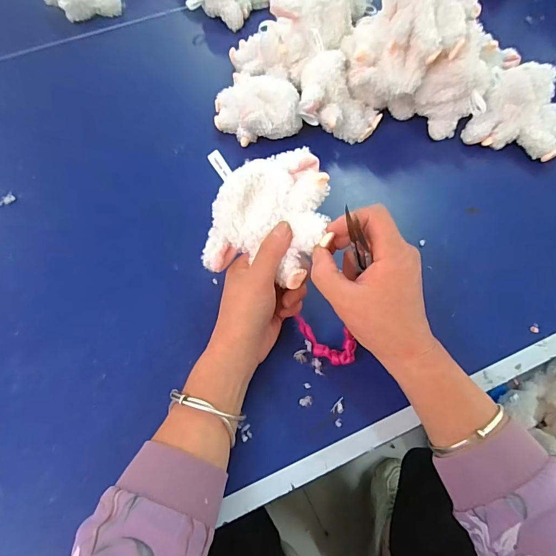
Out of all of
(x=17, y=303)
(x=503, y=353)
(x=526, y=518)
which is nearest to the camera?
(x=526, y=518)

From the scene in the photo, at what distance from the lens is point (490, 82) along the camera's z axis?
0.486 m

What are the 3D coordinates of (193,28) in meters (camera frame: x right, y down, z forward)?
(-0.140, -0.408, 0.651)

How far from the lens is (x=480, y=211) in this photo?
18.08 inches

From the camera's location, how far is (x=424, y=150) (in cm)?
50.6

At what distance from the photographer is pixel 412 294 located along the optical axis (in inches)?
11.21

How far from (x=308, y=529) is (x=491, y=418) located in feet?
2.047

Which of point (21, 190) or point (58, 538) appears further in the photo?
point (21, 190)

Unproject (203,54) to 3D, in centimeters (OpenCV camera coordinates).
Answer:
(-12.2, -35.9, 63.6)

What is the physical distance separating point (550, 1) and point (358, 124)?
0.461m

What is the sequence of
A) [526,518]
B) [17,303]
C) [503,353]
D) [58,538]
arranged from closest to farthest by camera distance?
1. [526,518]
2. [58,538]
3. [503,353]
4. [17,303]

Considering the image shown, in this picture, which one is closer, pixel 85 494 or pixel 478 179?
pixel 85 494

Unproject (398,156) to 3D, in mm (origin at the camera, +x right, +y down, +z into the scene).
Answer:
(158, -157, 507)

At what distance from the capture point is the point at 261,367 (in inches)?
14.25

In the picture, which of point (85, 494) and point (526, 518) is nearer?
point (526, 518)

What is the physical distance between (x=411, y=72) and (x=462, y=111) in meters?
0.086

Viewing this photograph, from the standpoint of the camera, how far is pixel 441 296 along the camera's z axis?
1.322 feet

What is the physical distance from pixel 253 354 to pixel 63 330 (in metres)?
0.221

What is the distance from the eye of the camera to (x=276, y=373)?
1.183 feet

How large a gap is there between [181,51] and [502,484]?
0.714m

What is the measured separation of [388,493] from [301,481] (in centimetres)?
51.1

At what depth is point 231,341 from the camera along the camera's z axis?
0.313 metres

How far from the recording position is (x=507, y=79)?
1.564ft
